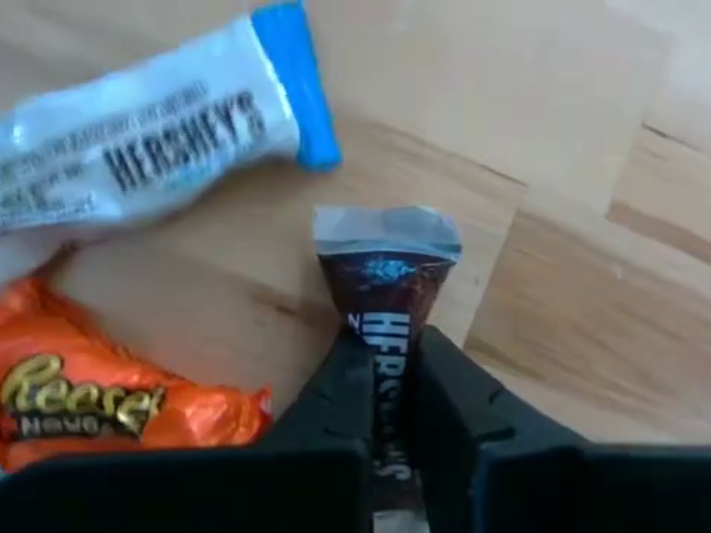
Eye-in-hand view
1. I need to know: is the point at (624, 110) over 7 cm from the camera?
yes
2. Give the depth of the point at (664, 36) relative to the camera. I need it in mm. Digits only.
111
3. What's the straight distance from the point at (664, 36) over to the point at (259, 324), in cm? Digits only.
11.5
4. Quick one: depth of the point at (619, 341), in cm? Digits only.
11.5
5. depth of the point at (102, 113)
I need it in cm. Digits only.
8.6
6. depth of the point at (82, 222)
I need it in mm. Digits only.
91
